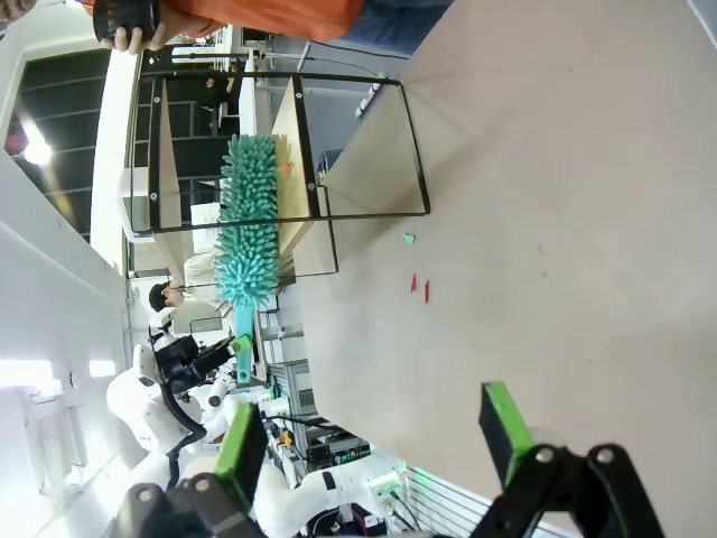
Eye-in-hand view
What is the Euclidean distance between the surface at column 475, row 460 and the table near column 583, row 223, in centimeters? Round it. Answer in JSON.
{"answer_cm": 32}

Do you think the surface at column 111, row 471 or the table near column 583, row 223 is closer to the camera? Answer in JSON.
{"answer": "table near column 583, row 223"}

Which of the two, the surface at column 439, row 414 or the surface at column 25, row 391, is further from the camera? Answer in JSON.
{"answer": "surface at column 25, row 391"}

How far is the surface at column 383, row 427 from the surface at column 25, row 391, in centimeters? Round it. Answer in JSON.
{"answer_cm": 278}

Pick the farther one: the surface at column 383, row 427 or the surface at column 475, row 460. Answer in JSON.
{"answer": "surface at column 383, row 427"}

distance from camera to the surface at column 374, row 244, in centimeters? Round it. Answer in JSON.
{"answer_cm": 68}

Checking: how far is the surface at column 589, row 103 from my camera right now, in centimeters? Round it. Answer in JSON.
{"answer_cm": 26}

In the actual world, the surface at column 589, row 103 is how far from the surface at column 439, row 414, in centimeters? Round it. Answer in JSON.
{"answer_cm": 43}

